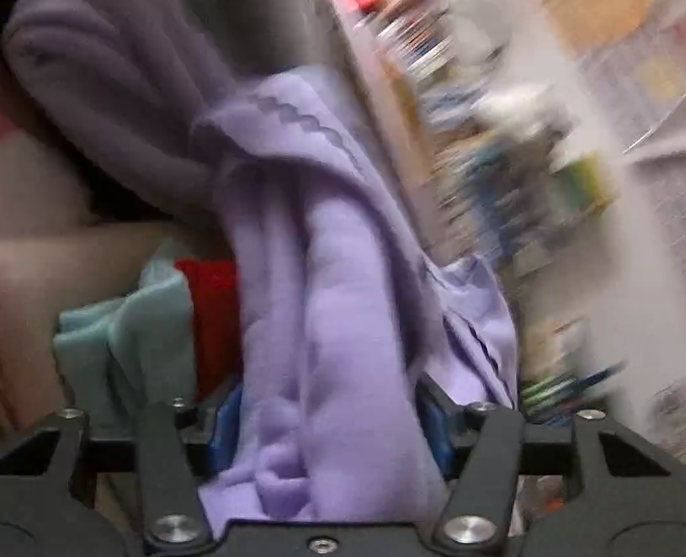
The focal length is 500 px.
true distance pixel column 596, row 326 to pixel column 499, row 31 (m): 0.942
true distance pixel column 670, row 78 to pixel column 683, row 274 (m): 0.610
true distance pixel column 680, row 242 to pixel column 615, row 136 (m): 0.350
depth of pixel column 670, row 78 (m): 1.185
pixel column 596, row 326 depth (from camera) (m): 1.152
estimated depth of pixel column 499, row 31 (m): 1.374
